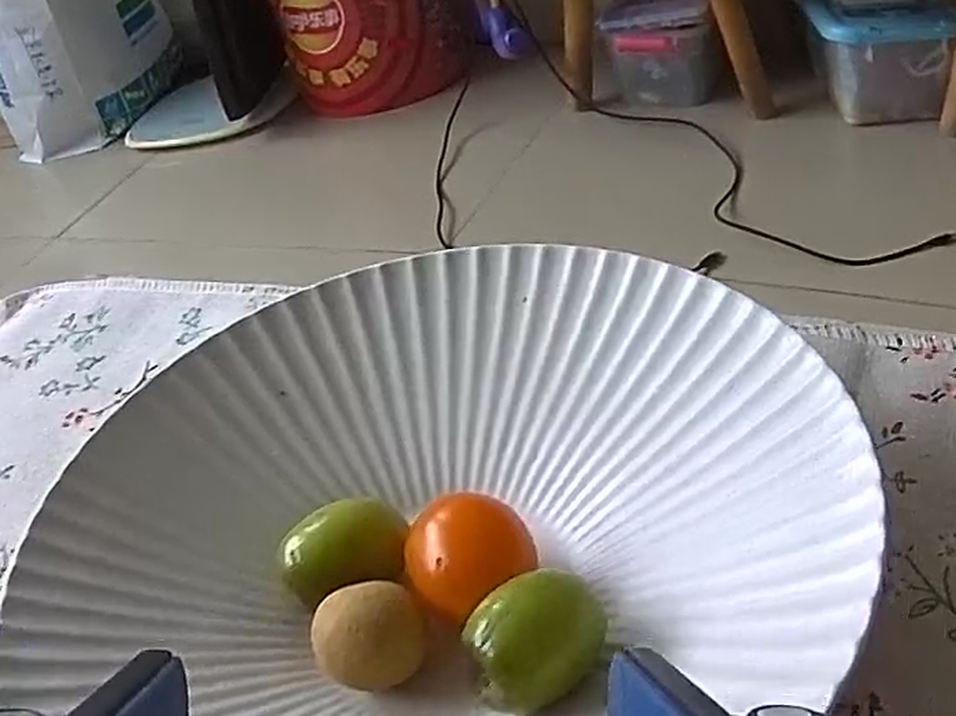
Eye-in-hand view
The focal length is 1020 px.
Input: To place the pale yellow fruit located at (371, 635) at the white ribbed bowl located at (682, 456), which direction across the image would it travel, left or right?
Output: Right.
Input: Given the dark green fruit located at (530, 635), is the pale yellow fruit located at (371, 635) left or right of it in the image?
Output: Left.
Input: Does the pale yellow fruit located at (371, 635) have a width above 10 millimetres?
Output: Yes.
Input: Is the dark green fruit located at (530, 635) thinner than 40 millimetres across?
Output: Yes.
